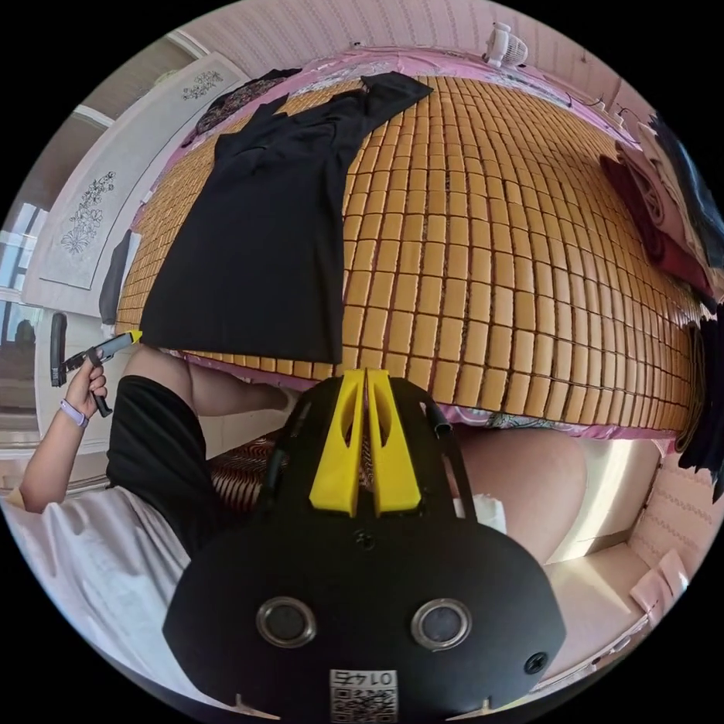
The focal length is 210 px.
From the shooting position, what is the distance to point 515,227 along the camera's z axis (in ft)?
0.567

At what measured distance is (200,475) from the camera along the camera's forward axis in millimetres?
252

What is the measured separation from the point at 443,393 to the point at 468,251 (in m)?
0.144

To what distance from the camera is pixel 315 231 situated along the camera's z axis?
0.716 feet

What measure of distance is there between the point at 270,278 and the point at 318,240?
7.0cm

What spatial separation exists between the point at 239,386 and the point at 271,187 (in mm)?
530

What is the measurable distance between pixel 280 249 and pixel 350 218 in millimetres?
90

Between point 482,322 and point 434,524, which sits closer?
point 434,524

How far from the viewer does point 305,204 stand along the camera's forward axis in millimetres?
224

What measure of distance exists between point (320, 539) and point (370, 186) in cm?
31.8

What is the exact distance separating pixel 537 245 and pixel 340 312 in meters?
0.227

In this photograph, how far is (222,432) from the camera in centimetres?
92.7

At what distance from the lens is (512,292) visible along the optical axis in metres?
0.171

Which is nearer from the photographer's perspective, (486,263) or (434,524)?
(434,524)

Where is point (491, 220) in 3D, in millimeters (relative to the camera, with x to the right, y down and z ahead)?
(139, -154, 179)

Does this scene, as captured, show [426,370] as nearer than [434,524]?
No

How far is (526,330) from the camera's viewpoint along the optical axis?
0.166m

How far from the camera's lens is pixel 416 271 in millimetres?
195

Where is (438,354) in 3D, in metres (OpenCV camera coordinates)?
(0.068, -0.007, 0.185)

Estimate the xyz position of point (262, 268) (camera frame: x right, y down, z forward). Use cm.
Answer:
(-11.9, -11.3, 23.0)

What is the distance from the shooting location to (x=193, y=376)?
15.87 inches
